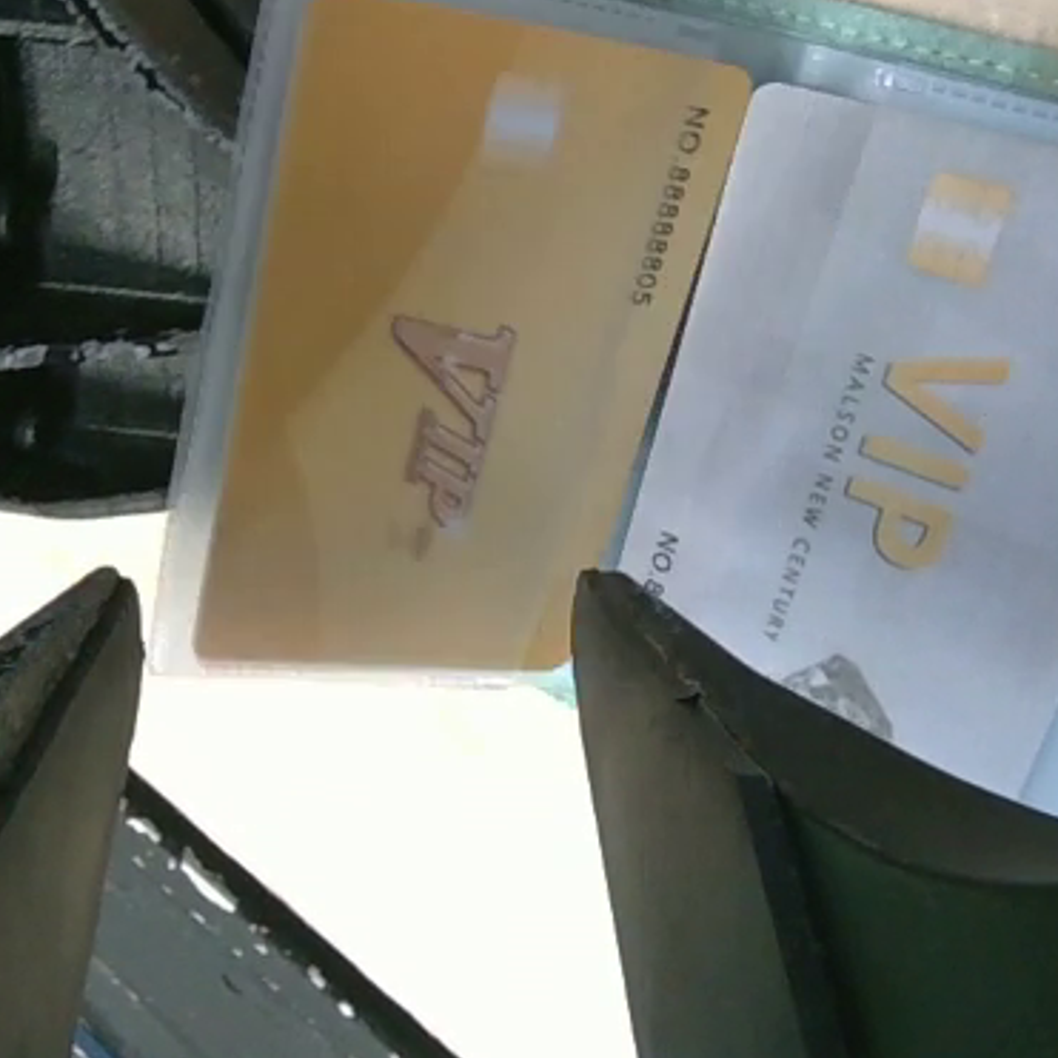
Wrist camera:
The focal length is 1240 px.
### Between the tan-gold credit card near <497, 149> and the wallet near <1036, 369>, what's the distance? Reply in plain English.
Around 6.6 cm, point to point.

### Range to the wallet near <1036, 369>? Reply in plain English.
13.8 cm.

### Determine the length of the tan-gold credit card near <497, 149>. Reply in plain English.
I'd guess 8.1 cm.

